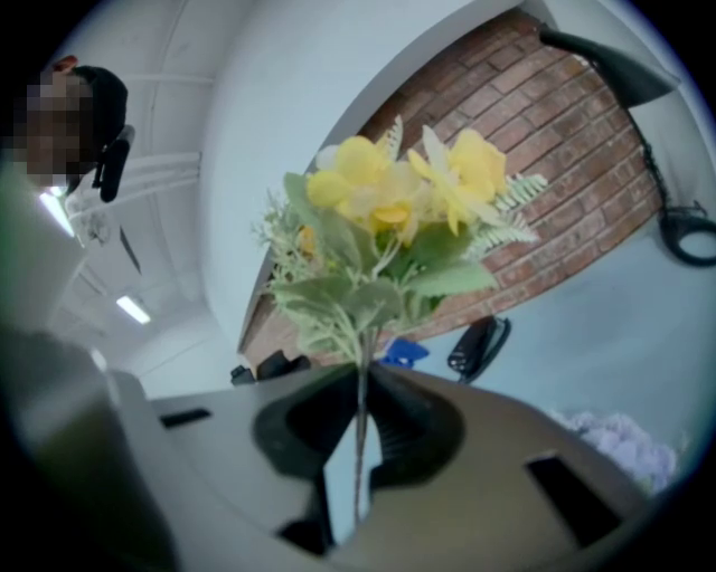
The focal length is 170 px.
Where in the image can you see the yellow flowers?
[393, 223]

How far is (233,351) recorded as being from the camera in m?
3.314

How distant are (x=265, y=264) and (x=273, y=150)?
1.763ft

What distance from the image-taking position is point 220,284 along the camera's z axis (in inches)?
62.93

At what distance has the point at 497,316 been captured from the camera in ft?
1.323

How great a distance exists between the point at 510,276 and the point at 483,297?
0.096 metres

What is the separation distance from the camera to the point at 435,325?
532mm

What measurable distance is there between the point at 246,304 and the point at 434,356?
1.351m

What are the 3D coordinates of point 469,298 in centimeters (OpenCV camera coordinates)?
(31.8, 5.8, 44.5)

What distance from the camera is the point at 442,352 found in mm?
439

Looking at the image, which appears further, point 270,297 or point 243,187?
point 270,297

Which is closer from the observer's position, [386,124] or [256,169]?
[386,124]

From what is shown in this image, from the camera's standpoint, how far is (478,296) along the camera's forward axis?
428 millimetres

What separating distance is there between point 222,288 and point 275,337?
0.954m

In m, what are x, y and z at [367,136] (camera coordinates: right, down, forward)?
(0.018, -0.441, 0.427)

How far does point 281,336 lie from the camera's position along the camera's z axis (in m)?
1.336

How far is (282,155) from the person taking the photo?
46.4cm

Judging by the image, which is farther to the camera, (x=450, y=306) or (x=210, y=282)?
(x=210, y=282)
